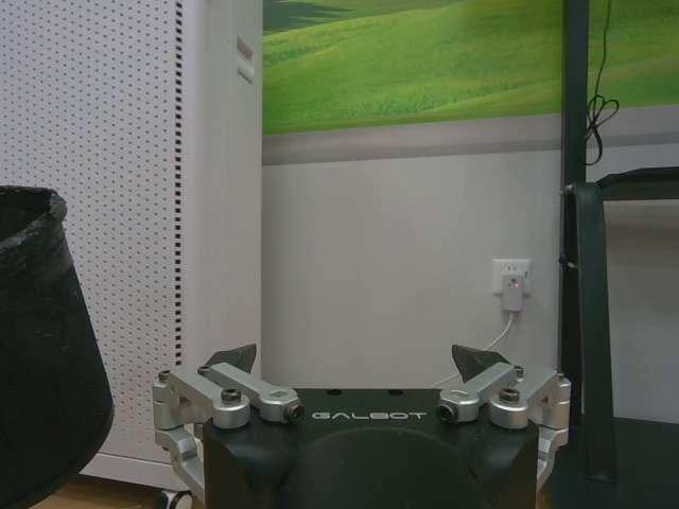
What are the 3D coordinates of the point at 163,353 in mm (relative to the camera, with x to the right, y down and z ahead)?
(-276, 155, 671)

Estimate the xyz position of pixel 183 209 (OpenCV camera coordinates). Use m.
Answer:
(-0.243, -0.078, 0.665)

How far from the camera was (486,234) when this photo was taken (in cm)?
98.9

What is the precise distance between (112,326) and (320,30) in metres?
0.878

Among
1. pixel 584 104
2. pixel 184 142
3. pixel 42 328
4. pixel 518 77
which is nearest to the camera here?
pixel 42 328

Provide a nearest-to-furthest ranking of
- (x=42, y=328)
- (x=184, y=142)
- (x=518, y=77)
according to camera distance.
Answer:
1. (x=42, y=328)
2. (x=184, y=142)
3. (x=518, y=77)

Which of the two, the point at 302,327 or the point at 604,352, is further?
the point at 302,327

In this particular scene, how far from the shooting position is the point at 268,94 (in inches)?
44.13

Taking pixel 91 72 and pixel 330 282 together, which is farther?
pixel 330 282

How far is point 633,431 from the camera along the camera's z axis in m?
0.839

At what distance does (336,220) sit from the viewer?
1.081 metres

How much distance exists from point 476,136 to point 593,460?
70.3cm

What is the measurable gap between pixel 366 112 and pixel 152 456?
88.0cm

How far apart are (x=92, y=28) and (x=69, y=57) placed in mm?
66

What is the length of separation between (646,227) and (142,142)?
1032 mm

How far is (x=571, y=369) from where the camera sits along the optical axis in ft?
2.738

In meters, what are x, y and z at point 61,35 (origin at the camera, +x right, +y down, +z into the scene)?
(-0.471, -0.384, 0.711)

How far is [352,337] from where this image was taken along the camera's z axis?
107.6 centimetres

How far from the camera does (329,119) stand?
108.1 centimetres

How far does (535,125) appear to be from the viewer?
0.958m

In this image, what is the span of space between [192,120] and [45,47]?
1.038 feet

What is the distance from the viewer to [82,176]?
704 mm

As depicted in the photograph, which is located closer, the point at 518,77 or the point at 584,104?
the point at 584,104
